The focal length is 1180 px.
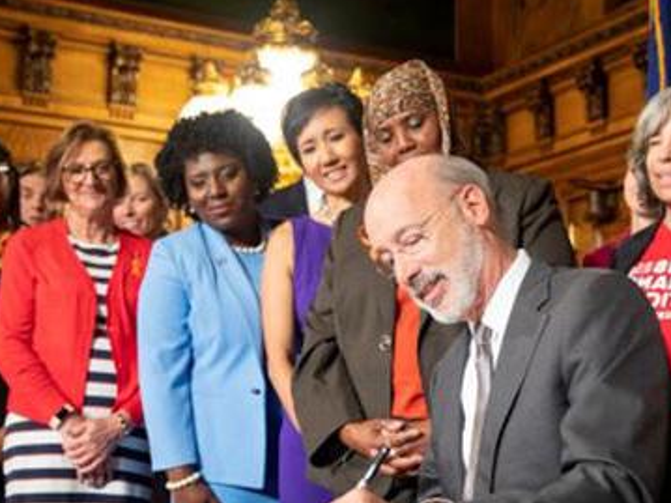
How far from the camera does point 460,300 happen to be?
7.08 feet

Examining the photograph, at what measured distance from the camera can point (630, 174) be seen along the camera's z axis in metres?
3.53

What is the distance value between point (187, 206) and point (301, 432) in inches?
44.7

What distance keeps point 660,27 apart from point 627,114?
12.9ft

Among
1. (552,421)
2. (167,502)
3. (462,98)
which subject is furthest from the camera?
(462,98)

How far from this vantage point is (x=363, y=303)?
2.89 metres

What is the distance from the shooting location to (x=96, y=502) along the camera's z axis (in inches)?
139

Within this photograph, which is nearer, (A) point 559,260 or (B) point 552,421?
(B) point 552,421

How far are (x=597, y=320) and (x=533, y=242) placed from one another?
0.88 m

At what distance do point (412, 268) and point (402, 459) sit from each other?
0.67 m

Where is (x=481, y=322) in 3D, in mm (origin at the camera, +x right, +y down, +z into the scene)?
(271, 132, 2184)

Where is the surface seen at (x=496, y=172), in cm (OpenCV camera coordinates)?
(42, -20, 303)

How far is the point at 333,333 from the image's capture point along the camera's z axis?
117 inches

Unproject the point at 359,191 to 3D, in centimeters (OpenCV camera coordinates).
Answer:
(7, -17, 345)

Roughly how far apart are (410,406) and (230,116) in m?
1.36

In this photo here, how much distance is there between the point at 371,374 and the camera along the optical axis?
2844 mm

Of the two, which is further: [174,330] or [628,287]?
[174,330]

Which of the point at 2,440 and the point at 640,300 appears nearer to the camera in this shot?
the point at 640,300

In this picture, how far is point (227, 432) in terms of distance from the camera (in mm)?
3347

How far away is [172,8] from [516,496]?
323 inches

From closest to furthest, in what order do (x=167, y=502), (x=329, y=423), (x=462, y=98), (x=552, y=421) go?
(x=552, y=421), (x=329, y=423), (x=167, y=502), (x=462, y=98)

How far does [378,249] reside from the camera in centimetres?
250

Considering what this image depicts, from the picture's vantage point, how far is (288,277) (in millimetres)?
3321
